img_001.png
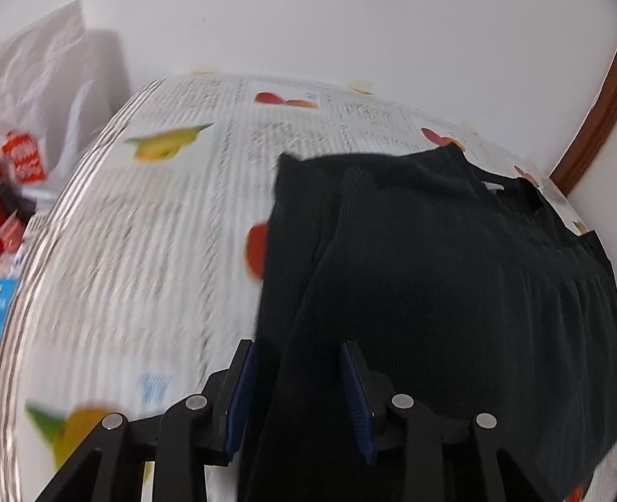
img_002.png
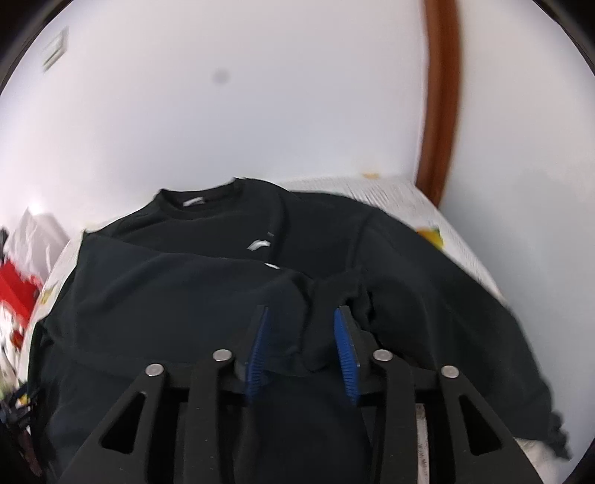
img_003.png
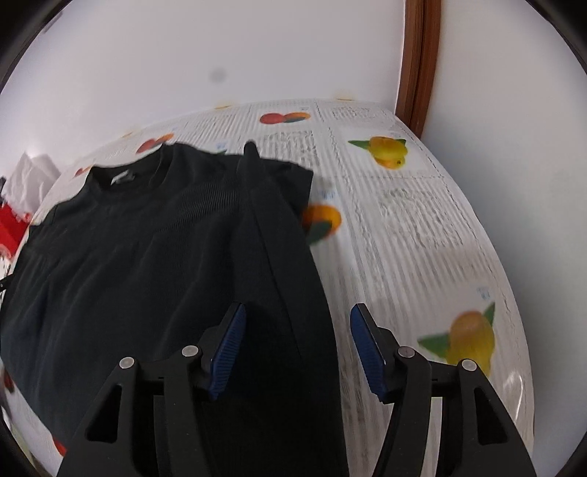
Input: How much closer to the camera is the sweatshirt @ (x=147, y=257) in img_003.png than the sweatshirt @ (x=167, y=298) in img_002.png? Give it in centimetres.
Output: 4.3 centimeters
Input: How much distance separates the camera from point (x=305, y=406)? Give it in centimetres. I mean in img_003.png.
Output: about 10.1 centimeters
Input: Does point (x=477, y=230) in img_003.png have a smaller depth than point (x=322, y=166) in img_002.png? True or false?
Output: true
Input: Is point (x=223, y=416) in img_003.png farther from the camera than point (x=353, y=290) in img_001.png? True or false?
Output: false
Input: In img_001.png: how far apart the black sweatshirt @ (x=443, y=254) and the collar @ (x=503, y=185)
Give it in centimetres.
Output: about 20.6 centimeters
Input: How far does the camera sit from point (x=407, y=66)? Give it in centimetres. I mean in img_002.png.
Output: about 29.9 centimeters
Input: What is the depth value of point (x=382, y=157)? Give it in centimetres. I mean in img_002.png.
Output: about 43.4 centimeters
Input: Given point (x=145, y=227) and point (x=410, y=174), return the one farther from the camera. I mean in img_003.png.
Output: point (x=410, y=174)
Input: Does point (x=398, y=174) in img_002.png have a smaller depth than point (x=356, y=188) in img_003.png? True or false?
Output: false
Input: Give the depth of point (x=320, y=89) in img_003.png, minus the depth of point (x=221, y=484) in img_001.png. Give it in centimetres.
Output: 29.2 centimeters
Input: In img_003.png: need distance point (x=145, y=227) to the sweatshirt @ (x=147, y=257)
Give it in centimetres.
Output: about 4.1 centimeters
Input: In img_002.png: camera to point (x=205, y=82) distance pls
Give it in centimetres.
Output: about 28.4 centimeters
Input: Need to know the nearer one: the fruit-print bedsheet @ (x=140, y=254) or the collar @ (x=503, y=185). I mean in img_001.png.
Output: the fruit-print bedsheet
